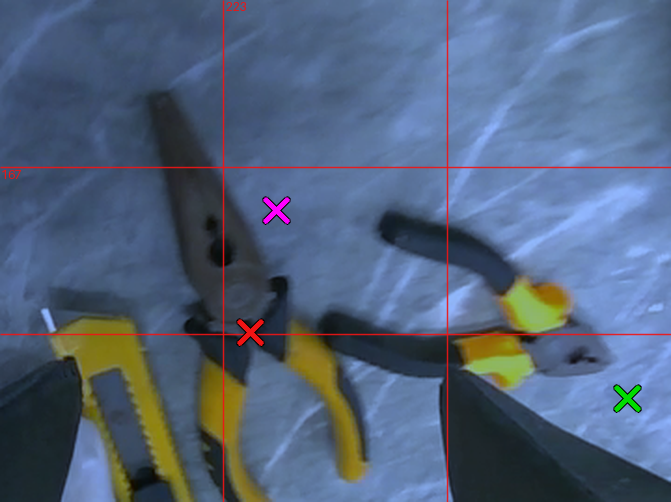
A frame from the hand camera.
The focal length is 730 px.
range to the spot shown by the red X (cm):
21.8
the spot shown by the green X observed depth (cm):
36.4
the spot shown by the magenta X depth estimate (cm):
21.3
